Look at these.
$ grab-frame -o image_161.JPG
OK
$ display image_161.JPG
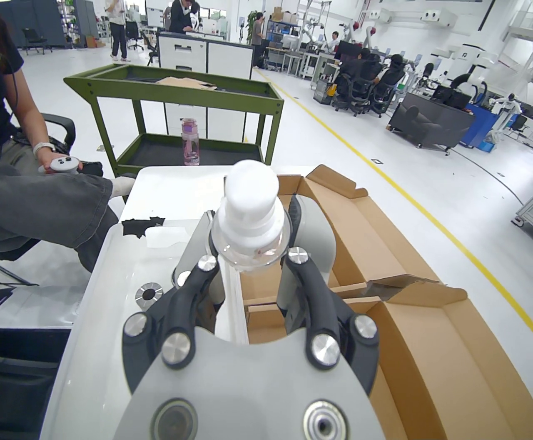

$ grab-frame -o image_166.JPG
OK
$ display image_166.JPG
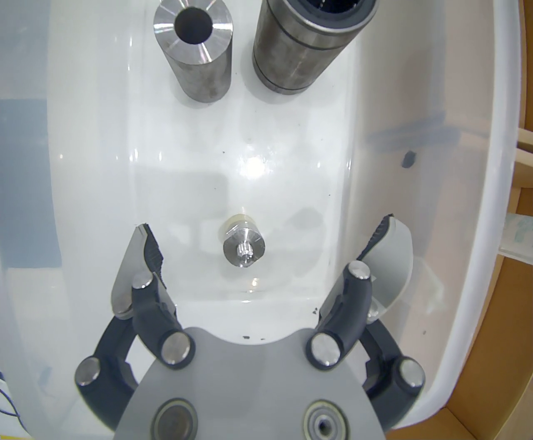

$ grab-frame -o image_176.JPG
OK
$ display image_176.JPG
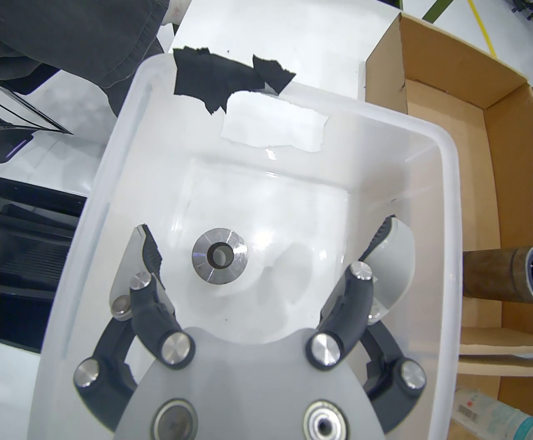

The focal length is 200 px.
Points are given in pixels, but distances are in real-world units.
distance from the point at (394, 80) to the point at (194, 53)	7.5 in
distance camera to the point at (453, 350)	3.7 in
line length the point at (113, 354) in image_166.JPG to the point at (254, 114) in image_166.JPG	6.3 in
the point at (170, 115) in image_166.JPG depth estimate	5.6 in
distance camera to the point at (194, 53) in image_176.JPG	4.1 in
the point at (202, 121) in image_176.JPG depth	6.0 in
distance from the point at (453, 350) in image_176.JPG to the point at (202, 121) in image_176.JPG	8.4 in
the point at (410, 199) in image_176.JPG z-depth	5.5 in
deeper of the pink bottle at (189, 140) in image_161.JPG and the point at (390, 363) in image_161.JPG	the pink bottle at (189, 140) in image_161.JPG
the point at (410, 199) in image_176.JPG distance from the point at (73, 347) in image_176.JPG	8.5 in
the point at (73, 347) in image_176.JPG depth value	3.3 in
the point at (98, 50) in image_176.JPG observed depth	11.8 in
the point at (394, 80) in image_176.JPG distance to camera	7.3 in
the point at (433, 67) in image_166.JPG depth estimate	3.9 in
